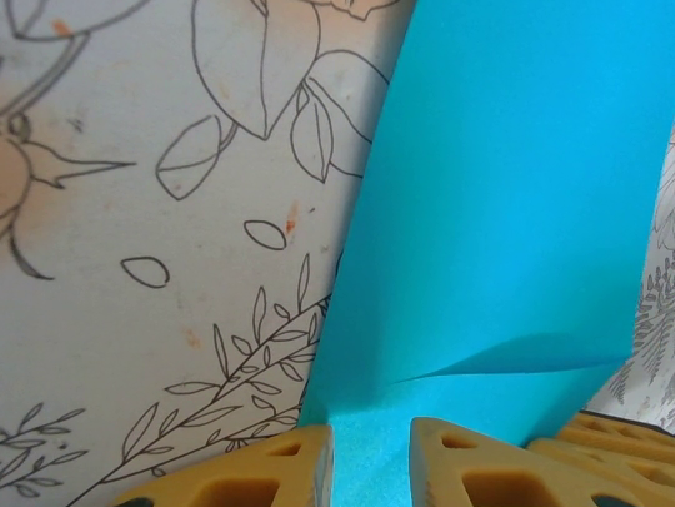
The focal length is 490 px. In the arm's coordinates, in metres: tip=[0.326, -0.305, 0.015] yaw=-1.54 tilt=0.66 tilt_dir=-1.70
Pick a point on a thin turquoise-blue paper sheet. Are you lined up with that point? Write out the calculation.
Thin turquoise-blue paper sheet: pixel (488, 284)
Spot straight below the gripper: (357, 431)
Offset right in the image ≈ 0.034 m
Offset up in the image ≈ 0.021 m
Image right, in the arm's axes = (cos(yaw), sin(yaw)) = (cos(-1.54), sin(-1.54)) = (0.031, -1.000)
Image up, in the arm's axes = (-sin(yaw), cos(yaw)) = (1.000, 0.031)
Move = offset right * image right + offset up * image up = 0.034 * (0.031, -1.000) + 0.021 * (1.000, 0.031) = (0.022, -0.033) m
Target = tip + move = (0.326, -0.305) + (0.022, -0.033) = (0.348, -0.338) m
Distance to move = sqrt(0.022^2 + (-0.033)^2) = 0.040 m
Lined up (within 0.02 m)? 0.040 >= 0.02, so no
